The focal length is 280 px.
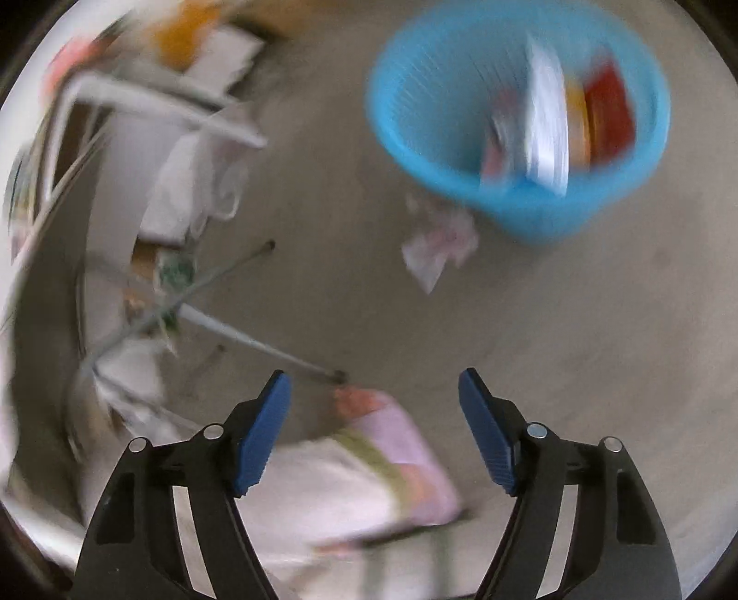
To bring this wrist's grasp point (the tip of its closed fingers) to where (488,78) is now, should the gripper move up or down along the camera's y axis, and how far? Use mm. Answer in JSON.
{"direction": "up", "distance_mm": 276}

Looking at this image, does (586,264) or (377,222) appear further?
(377,222)

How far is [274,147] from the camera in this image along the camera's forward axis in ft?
2.31

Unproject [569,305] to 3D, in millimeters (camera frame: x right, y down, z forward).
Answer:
(253, 2, 316)

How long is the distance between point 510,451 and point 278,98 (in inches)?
42.40

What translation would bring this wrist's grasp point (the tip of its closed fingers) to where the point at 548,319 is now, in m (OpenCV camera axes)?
(0.226, -0.016, 0.203)

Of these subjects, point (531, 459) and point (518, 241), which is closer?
point (531, 459)

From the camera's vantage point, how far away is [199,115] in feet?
1.70

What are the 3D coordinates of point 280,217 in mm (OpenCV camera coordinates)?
(-239, -210, 644)

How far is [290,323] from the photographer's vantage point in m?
0.59

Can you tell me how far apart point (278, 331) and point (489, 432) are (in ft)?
1.97

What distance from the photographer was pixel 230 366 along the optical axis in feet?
2.26

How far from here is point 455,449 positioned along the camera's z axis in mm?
383

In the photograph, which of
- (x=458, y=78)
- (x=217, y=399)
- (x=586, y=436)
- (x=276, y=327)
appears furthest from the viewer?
(x=217, y=399)

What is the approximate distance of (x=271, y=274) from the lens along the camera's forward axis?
0.65m

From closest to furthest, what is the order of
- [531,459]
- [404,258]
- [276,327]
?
[531,459] → [404,258] → [276,327]

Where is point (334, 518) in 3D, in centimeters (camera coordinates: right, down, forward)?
(-4.6, 22.4, 23.5)

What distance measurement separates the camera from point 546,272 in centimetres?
33.6

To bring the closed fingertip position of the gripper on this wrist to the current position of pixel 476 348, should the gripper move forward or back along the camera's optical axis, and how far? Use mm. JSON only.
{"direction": "forward", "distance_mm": 257}

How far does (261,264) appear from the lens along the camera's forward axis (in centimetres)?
67.4

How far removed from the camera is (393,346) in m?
0.46

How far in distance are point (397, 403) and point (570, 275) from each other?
32.6 centimetres

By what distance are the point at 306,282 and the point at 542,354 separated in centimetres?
45.4

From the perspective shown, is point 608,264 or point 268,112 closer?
point 608,264

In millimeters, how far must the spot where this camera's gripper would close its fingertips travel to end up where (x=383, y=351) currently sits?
340

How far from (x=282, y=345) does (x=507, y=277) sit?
479 mm

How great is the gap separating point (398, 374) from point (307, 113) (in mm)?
697
